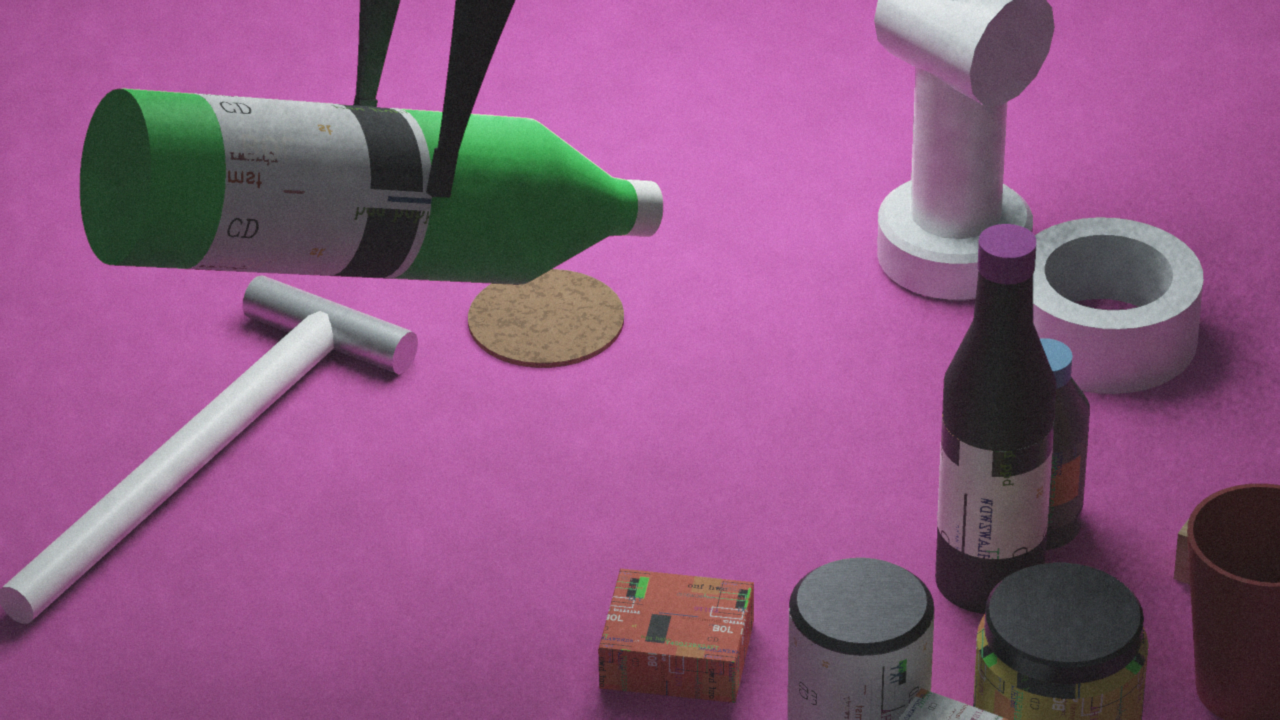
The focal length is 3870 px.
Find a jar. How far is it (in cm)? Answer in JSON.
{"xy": [1061, 647], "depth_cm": 194.6}
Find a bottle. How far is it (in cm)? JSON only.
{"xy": [995, 430], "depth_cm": 204.5}
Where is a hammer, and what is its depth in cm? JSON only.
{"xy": [211, 430], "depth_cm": 222.5}
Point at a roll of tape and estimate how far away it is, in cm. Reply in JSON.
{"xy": [1123, 276], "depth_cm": 233.8}
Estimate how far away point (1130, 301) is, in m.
2.346
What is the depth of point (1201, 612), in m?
2.018
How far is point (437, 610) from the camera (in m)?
2.132
